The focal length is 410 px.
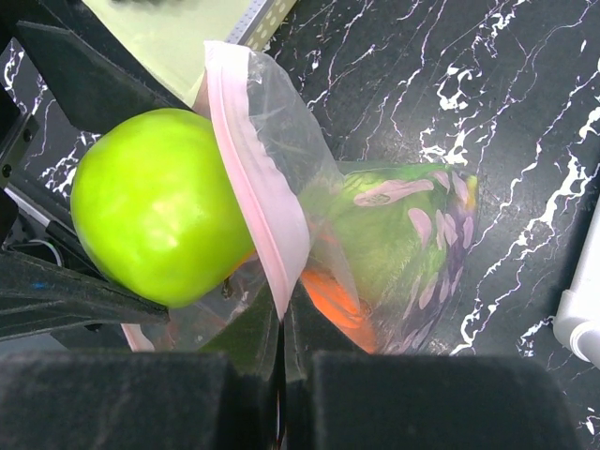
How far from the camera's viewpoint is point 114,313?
14.7 cm

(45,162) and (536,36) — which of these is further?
(45,162)

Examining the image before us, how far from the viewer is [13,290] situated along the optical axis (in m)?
0.118

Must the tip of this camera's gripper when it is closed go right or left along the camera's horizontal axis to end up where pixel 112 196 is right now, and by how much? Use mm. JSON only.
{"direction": "left", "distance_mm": 58}

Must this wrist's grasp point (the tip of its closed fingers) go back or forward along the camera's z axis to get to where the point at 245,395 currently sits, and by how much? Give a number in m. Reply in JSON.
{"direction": "back", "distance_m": 0.103}

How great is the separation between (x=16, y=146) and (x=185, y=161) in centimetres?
9.6

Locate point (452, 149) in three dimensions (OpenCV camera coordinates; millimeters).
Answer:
(144, -71, 389)

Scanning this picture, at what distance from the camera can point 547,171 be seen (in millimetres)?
373

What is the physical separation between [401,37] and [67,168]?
0.404 meters

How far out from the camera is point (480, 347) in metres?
0.395

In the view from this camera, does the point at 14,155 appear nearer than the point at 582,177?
Yes

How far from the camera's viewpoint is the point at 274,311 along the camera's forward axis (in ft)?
0.351

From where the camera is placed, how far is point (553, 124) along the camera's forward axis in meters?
0.369

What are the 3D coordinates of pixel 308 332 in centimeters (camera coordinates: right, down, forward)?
(0.2, 2.4, 9.2)

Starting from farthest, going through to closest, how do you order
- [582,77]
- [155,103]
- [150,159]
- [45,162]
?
1. [45,162]
2. [582,77]
3. [155,103]
4. [150,159]

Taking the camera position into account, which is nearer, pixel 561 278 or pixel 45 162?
pixel 561 278

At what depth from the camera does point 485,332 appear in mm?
393

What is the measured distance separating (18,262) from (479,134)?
377 millimetres

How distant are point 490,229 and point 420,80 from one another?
156mm

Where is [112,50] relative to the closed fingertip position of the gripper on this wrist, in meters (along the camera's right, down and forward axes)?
(-0.068, -0.090, 0.009)

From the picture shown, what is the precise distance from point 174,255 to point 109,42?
0.092 metres

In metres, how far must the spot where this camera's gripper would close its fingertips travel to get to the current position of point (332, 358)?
0.115

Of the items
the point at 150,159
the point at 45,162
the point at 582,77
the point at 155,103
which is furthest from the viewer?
the point at 45,162

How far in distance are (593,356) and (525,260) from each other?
0.326 ft

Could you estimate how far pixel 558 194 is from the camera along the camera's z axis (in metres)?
0.372

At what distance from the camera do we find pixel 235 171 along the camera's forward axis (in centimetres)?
12.5

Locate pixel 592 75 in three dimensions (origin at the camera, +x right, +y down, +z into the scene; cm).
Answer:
(25.6, -13.0, 36.1)
